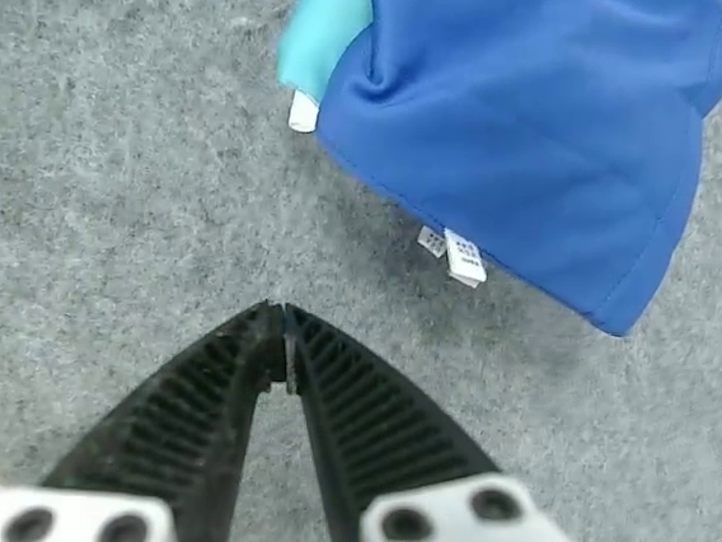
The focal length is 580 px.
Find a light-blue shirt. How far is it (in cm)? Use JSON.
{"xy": [334, 17], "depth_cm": 20.2}
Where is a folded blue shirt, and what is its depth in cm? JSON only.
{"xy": [529, 99], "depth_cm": 20.1}
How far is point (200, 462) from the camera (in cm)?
8.7
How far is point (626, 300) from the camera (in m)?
0.220
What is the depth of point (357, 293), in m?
0.261
